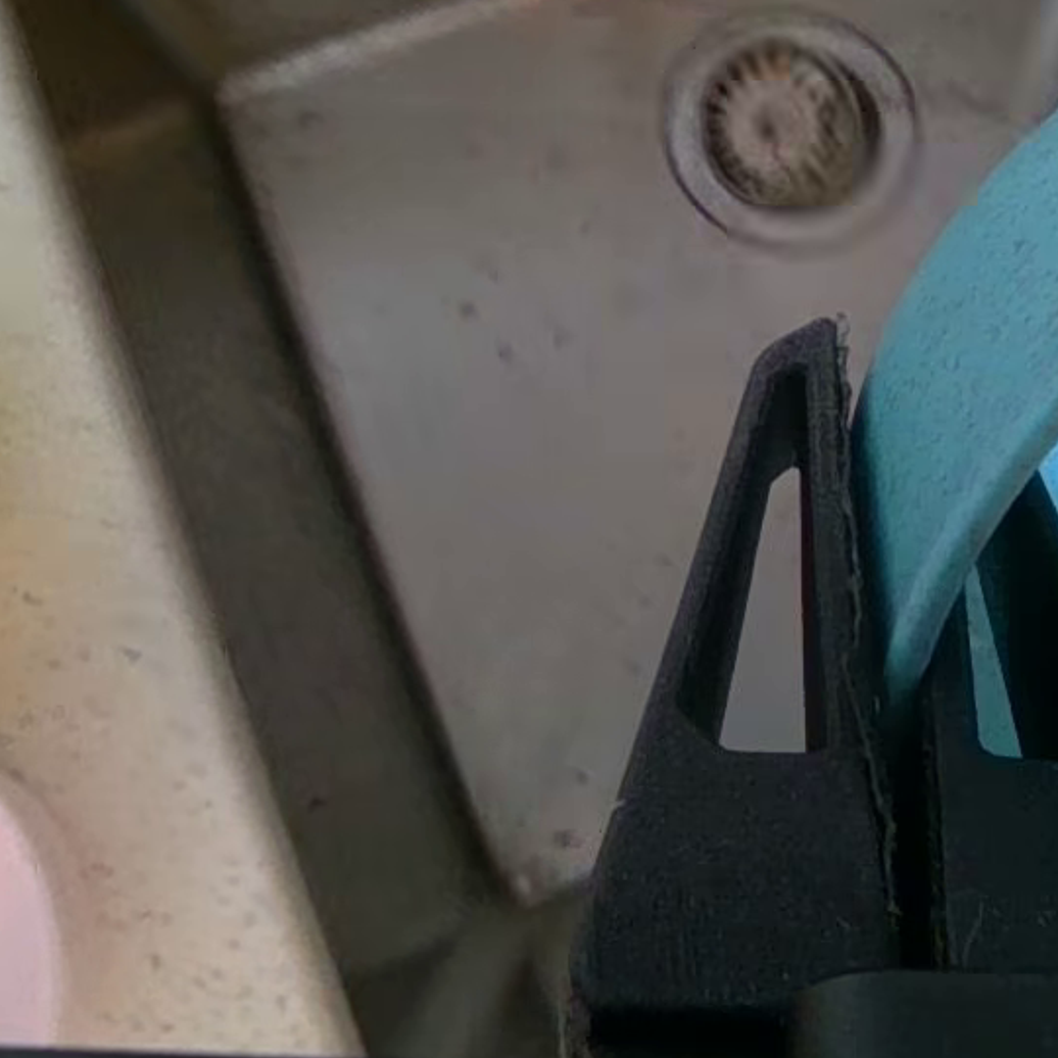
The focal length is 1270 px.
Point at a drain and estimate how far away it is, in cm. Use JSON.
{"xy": [792, 122], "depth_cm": 60.9}
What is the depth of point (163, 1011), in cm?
29.0
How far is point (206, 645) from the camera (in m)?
0.32
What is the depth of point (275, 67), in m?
0.58
